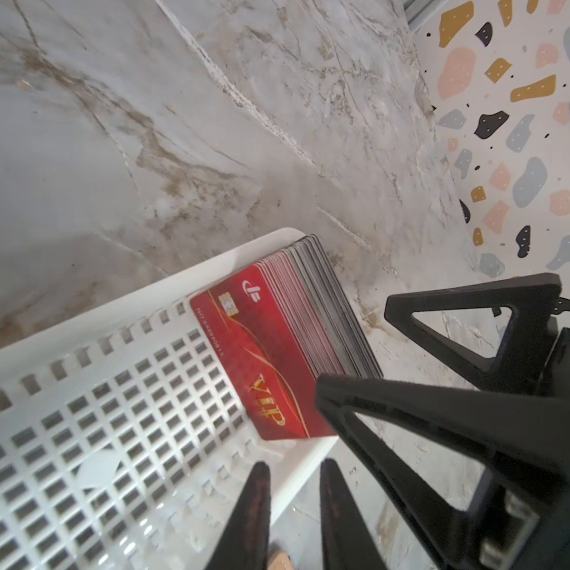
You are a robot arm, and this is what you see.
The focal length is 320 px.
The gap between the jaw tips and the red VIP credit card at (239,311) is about 3 inches.
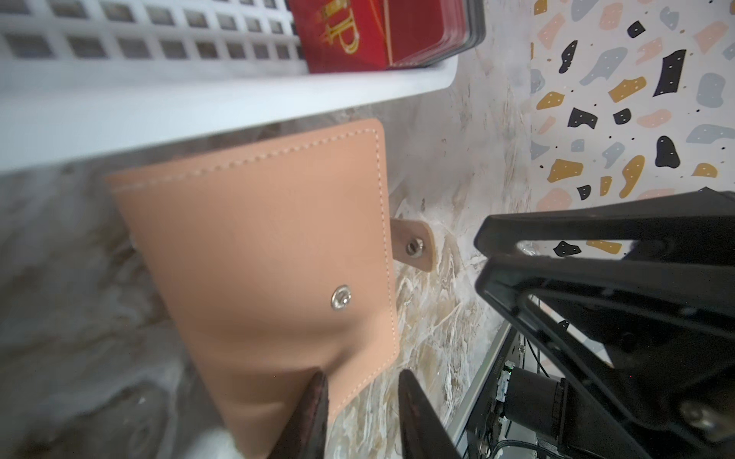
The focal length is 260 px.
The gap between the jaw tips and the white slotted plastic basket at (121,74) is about 5 inches.
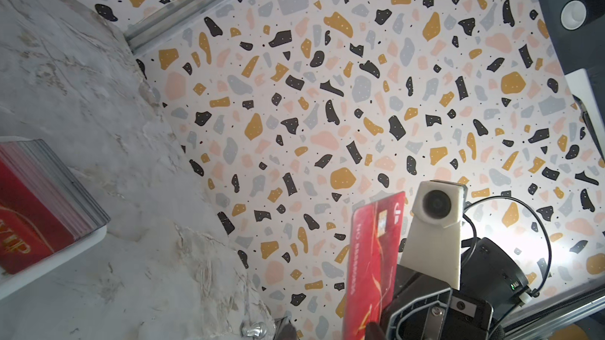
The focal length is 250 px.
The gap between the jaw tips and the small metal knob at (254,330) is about 18 inches.
